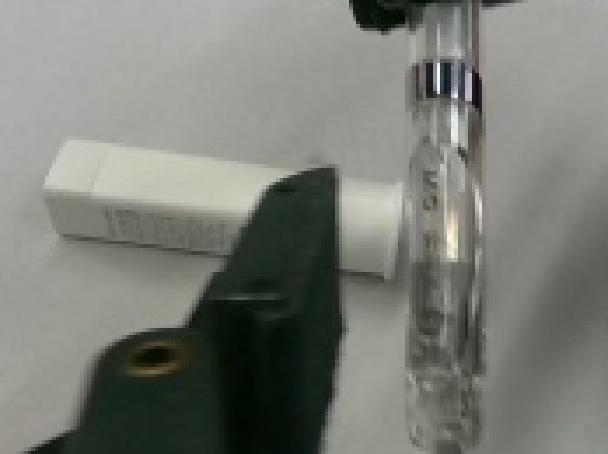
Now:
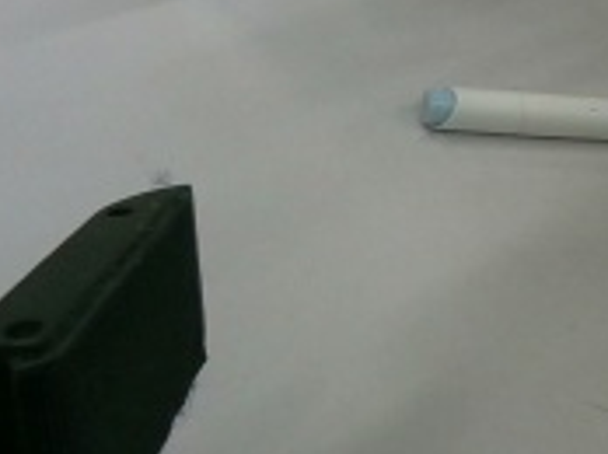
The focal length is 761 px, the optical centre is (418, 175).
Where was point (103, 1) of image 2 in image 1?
out of view
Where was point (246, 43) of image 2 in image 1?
out of view
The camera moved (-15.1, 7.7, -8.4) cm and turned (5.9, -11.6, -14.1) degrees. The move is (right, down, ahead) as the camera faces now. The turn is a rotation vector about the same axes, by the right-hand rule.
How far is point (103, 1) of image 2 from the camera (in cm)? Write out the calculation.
Match in image 1: out of view, so can't triangulate
Estimated depth ≈ 23.6 cm
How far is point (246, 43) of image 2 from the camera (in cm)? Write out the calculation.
Match in image 1: out of view, so can't triangulate
Estimated depth ≈ 23.6 cm
